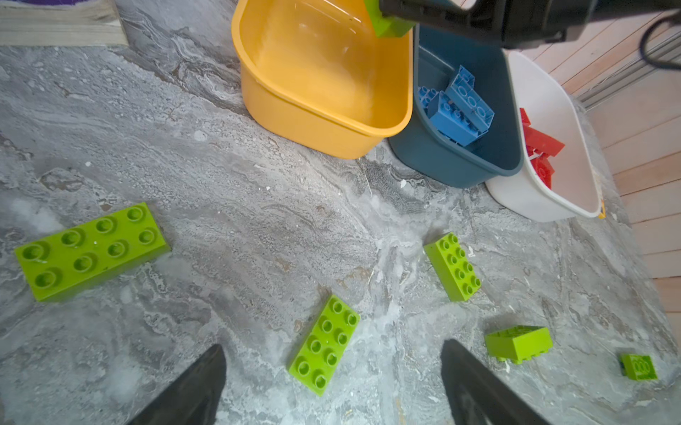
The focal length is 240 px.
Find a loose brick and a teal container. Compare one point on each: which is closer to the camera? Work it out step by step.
Loose brick: pixel (324, 343), depth: about 18.9 cm
Teal container: pixel (443, 162), depth: about 26.1 cm
Comparison: 18.9 < 26.1
Closer to the camera: loose brick
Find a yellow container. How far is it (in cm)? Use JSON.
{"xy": [321, 144], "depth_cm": 22.7}
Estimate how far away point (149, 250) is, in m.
0.155
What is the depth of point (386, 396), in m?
0.205
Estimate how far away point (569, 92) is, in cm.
65.2
